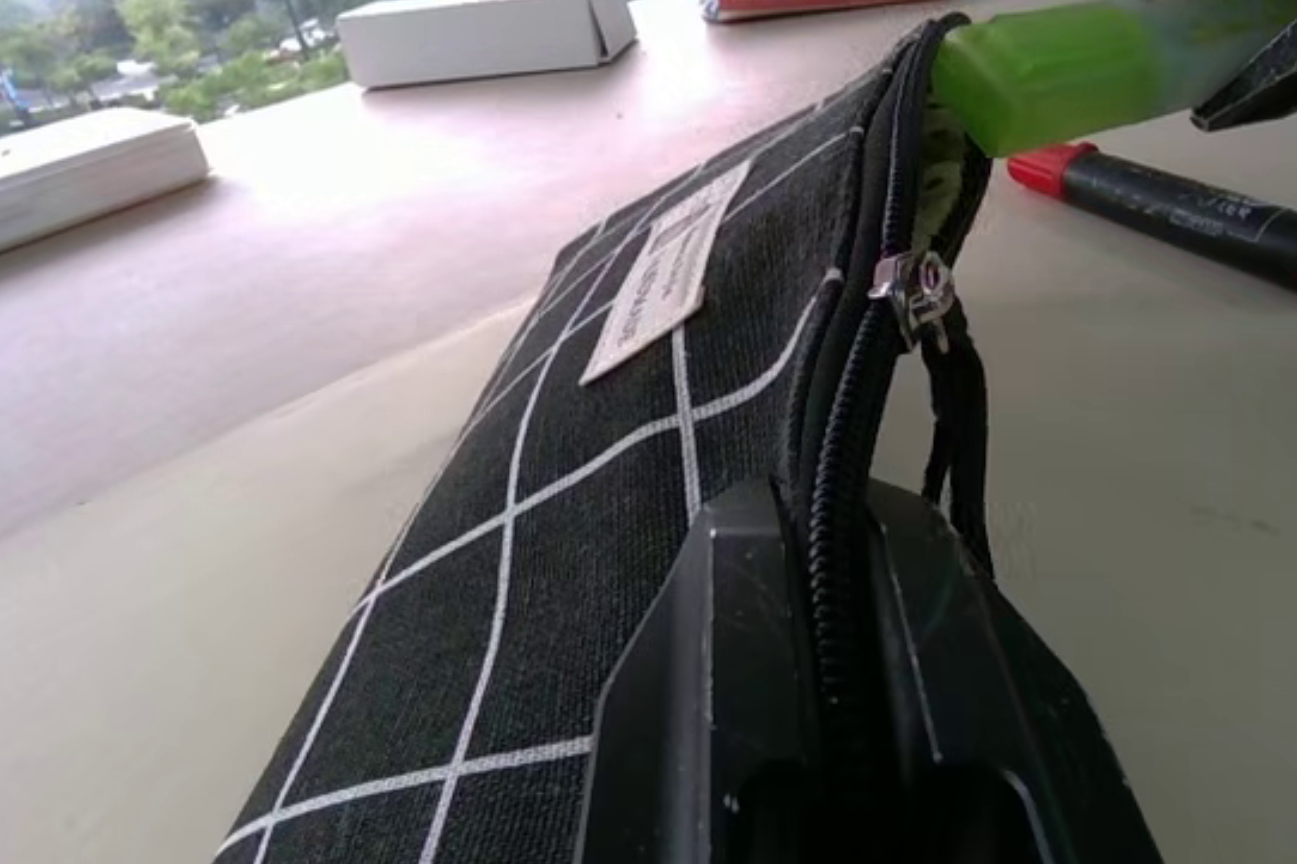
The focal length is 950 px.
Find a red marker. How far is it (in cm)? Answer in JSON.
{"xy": [1197, 223], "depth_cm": 25.0}
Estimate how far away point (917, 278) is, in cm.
9.7
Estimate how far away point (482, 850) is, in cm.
9.6
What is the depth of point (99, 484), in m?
0.225
